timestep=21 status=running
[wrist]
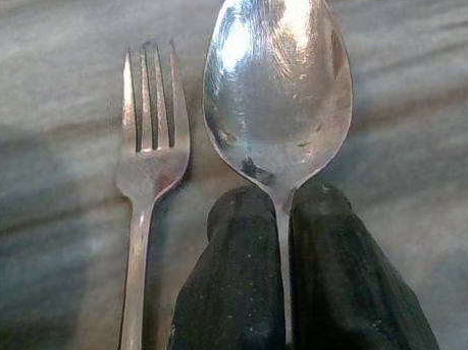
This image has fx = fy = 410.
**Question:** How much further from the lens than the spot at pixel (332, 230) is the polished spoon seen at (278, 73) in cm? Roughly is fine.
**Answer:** Around 4cm deeper.

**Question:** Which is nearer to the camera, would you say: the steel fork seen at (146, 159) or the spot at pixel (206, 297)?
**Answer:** I'd say the spot at pixel (206, 297).

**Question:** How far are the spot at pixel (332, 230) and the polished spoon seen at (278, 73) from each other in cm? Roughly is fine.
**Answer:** Best guess: 6cm.

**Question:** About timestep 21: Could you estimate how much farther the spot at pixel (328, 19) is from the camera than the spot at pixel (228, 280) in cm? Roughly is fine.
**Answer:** Around 6cm deeper.

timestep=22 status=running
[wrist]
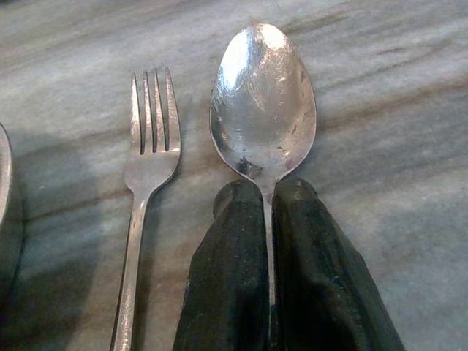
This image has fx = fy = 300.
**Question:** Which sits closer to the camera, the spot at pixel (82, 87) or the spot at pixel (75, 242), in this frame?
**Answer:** The spot at pixel (75, 242) is closer.

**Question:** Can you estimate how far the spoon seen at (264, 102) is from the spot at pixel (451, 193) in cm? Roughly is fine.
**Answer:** It comes to 7cm.

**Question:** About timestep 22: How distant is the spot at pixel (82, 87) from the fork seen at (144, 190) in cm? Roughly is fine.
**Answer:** I get 8cm.

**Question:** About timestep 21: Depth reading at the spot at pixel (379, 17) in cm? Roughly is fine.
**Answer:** I'd say 14cm.

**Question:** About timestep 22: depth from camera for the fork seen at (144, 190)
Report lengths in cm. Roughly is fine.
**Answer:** Roughly 11cm from the viewpoint.

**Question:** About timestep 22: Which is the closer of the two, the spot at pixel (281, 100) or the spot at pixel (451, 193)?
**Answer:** It's the spot at pixel (451, 193).

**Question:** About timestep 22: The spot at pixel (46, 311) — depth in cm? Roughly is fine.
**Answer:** That's 9cm.

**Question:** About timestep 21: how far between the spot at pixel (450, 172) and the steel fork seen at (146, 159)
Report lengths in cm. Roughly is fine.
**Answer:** I'd say 8cm.

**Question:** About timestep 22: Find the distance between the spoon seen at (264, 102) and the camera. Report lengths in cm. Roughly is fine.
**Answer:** Estimated at 12cm.

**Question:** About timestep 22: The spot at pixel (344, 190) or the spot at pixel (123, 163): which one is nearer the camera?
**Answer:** Going with the spot at pixel (344, 190).

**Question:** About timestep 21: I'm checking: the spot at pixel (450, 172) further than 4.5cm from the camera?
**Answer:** Yes.

